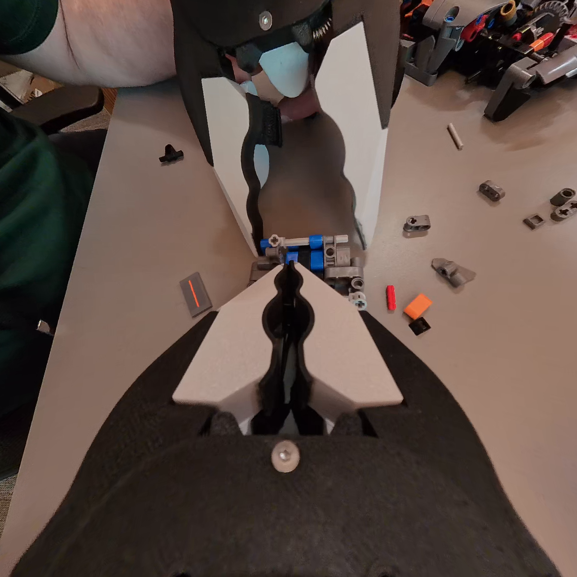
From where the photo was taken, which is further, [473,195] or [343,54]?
[473,195]

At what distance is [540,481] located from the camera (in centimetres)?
11.1

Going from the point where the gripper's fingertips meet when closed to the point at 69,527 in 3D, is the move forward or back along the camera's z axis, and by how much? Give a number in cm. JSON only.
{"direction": "back", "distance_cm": 10.9}

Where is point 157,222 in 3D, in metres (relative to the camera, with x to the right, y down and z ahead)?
(-0.117, -0.059, 0.215)

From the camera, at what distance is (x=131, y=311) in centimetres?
18.9

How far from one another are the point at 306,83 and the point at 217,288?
14.1cm

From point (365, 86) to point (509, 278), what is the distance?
0.132m

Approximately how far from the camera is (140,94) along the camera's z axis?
0.290m

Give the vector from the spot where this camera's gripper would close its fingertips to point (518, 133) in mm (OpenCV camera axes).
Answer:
(164, -96, 21)

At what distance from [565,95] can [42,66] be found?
49.2 cm

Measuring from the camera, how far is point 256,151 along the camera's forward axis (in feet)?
0.539

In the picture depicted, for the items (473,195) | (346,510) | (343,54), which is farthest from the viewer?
(473,195)

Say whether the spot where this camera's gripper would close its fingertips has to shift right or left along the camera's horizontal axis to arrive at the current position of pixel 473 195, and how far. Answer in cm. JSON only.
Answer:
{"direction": "right", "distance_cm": 12.5}

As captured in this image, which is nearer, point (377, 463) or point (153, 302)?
point (377, 463)

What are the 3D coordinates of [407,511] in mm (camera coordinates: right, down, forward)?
(21, 39, 43)

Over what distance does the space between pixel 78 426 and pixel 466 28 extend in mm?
390

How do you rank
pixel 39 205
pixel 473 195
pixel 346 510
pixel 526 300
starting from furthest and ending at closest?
1. pixel 39 205
2. pixel 473 195
3. pixel 526 300
4. pixel 346 510

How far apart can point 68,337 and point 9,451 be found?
14.7 cm

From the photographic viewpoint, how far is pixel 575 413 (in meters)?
0.117

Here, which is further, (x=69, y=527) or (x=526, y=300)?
(x=526, y=300)

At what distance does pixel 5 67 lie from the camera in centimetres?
168.5

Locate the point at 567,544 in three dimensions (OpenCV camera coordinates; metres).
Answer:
(0.118, 0.109, 0.103)

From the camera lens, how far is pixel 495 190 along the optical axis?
155 millimetres

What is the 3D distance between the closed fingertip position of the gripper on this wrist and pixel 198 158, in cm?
16.2

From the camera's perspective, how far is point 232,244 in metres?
0.191

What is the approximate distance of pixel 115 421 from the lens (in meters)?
0.059

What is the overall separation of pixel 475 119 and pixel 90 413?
353mm
